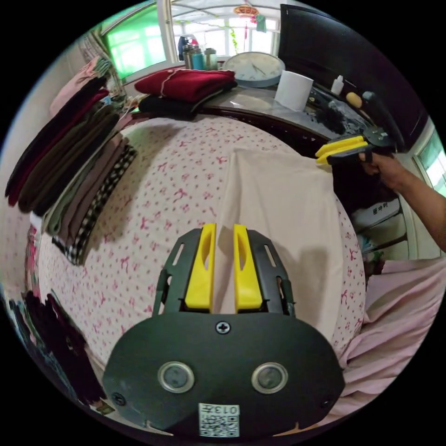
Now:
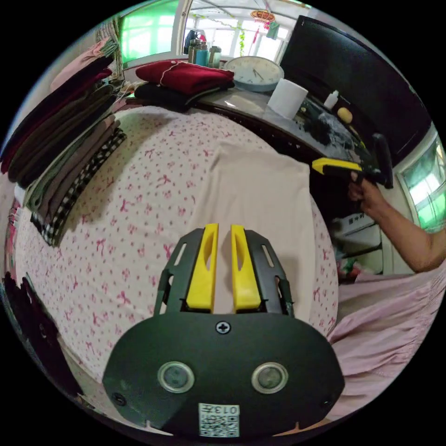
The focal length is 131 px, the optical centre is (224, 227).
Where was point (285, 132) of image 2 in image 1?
[297, 126]
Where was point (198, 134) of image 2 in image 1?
[209, 141]
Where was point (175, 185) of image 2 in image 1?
[192, 197]
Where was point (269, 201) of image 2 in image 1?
[291, 204]
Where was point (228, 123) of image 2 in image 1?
[238, 125]
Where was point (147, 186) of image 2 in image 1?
[164, 202]
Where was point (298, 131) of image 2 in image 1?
[311, 123]
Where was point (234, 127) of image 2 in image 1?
[245, 129]
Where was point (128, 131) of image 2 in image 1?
[138, 146]
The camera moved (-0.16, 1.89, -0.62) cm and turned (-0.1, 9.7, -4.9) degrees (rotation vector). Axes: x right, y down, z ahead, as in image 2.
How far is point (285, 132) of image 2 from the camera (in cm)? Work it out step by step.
In image 1: (297, 126)
Lens distortion: too large to triangulate
Estimated depth ≈ 35.8 cm
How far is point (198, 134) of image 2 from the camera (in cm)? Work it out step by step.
In image 1: (209, 141)
Lens distortion: too large to triangulate
Estimated depth ≈ 31.5 cm
